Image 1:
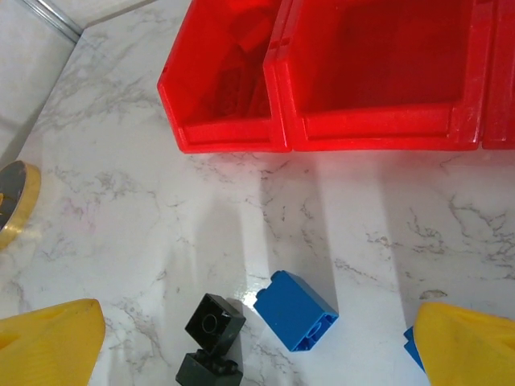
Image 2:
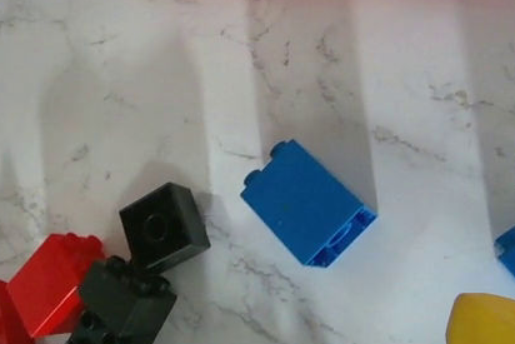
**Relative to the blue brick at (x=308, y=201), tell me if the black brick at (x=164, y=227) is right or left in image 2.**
left

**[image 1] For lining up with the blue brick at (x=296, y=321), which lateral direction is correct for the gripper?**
right

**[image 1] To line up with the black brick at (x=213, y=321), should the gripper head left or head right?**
left

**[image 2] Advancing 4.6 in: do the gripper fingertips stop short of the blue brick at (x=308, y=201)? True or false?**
false

